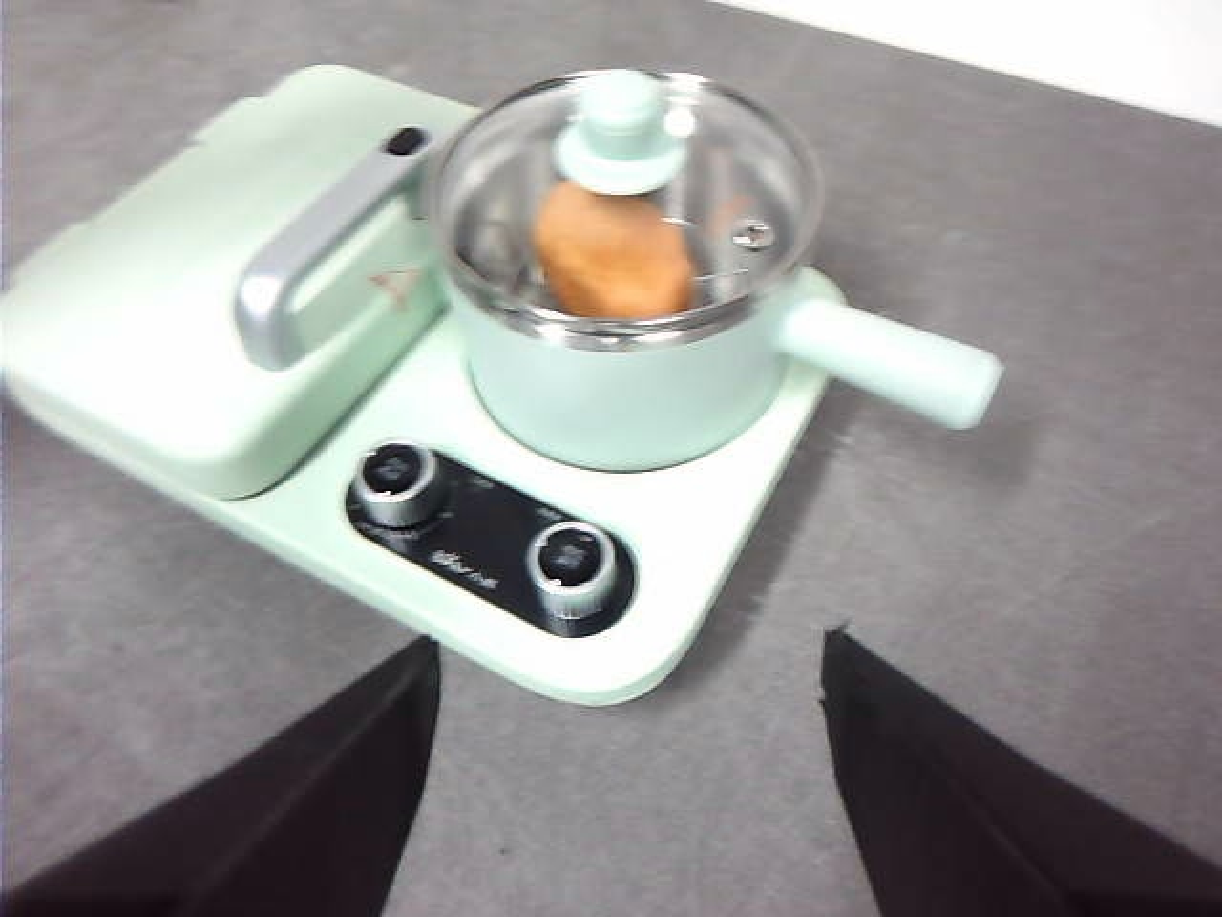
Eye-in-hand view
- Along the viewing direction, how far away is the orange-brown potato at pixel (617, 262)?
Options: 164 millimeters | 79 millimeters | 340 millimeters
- 340 millimeters
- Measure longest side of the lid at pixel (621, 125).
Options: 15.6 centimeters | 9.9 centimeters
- 15.6 centimeters
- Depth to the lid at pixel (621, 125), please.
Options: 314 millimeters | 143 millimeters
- 314 millimeters
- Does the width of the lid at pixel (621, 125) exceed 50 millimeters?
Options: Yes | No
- Yes
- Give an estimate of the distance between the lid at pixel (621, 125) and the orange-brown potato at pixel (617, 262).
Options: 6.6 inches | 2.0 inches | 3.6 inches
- 2.0 inches
